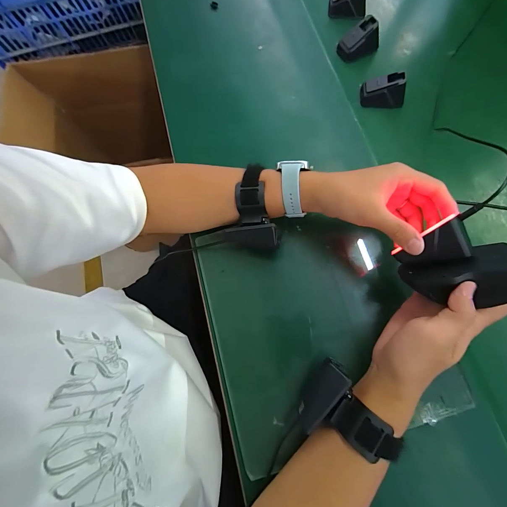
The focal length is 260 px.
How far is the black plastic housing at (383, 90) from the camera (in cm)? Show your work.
Opposite edges: (359, 90), (405, 90)
Actual span ≈ 7.2 cm
Span in pixels = 405 - 359 = 46 px
Distance from the camera = focal length * actual span / span in pixels = 260 * 7.2 / 46 = 40.7 cm
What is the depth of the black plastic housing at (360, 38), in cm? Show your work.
Opposite edges: (338, 55), (378, 21)
Actual span ≈ 8.8 cm
Span in pixels = sqrt((378 - 338)^2 + (55 - 21)^2) = 52 px
Distance from the camera = focal length * actual span / span in pixels = 260 * 8.8 / 52 = 44.0 cm
